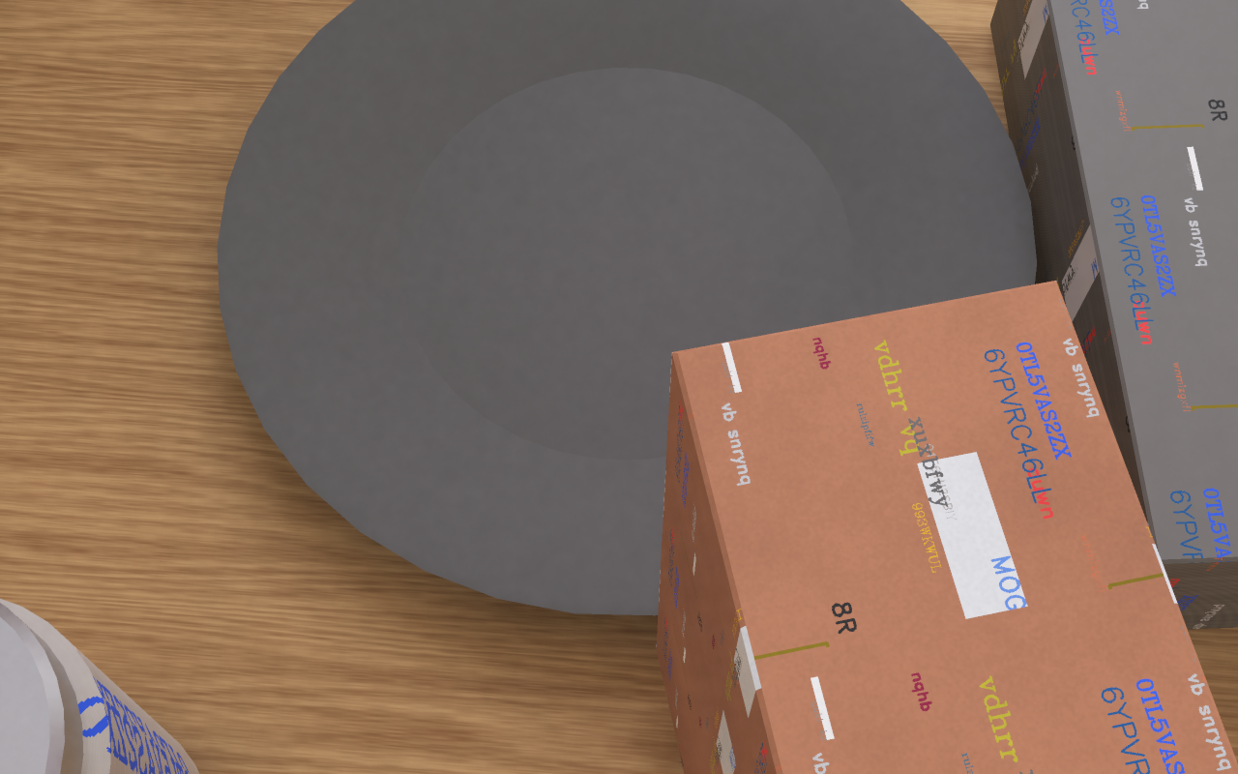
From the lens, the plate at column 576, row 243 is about 0.456 meters away.
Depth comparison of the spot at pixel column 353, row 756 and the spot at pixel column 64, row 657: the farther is the spot at pixel column 353, row 756.
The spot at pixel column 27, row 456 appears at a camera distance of 0.432 meters.
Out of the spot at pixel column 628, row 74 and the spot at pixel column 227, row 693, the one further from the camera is the spot at pixel column 628, row 74.
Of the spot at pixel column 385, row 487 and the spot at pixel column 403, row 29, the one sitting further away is the spot at pixel column 403, row 29.
